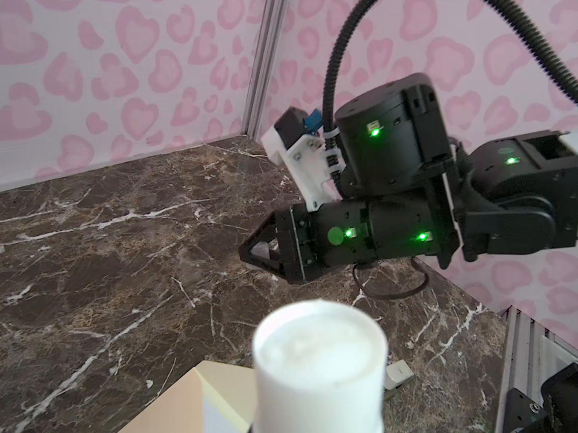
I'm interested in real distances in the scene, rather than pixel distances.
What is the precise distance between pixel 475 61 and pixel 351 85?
23.8 cm

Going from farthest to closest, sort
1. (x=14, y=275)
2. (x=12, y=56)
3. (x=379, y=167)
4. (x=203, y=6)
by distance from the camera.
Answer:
1. (x=203, y=6)
2. (x=12, y=56)
3. (x=14, y=275)
4. (x=379, y=167)

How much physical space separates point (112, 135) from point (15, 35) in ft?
0.597

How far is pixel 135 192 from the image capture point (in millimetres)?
564

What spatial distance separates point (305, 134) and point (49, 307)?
0.334 m

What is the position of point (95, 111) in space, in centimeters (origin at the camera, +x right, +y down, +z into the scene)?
(-31.2, -15.6, 57.4)

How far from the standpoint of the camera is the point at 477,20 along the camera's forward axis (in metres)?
0.555

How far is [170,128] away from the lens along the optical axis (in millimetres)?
704

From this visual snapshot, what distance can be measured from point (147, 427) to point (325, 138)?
0.302 meters

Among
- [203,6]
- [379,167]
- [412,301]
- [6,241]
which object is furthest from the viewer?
[203,6]

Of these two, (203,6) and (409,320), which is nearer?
(409,320)

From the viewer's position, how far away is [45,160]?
55.0 centimetres

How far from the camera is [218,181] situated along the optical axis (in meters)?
0.655

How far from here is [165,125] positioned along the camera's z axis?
2.274ft

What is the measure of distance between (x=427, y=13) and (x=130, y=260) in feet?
2.042

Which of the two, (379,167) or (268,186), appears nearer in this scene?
(379,167)

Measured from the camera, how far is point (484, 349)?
1.680ft

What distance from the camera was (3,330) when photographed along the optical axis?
1.140 feet

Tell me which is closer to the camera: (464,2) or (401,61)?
(464,2)

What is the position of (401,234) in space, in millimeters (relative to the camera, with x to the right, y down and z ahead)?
(88, 14, 248)

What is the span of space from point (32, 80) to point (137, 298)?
0.321 metres

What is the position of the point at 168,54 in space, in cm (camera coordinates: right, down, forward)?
(-21.1, -26.7, 62.5)

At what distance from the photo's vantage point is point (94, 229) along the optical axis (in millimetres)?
481
